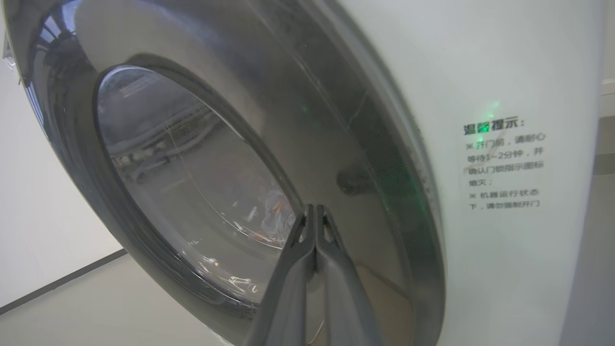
What is the Euclidean distance between the white text notice @ <504, 168> and point <524, 280> in meters? Just the number.
Answer:
0.058
what depth is the white text notice @ <504, 168> at
Use meters. Just the number.
Answer:
0.090
depth check: point <532, 322> vs point <472, 100>, which is farther
Answer:
point <532, 322>
Pick the nearer of point <420, 16> and point <524, 280>.
Answer:
point <420, 16>
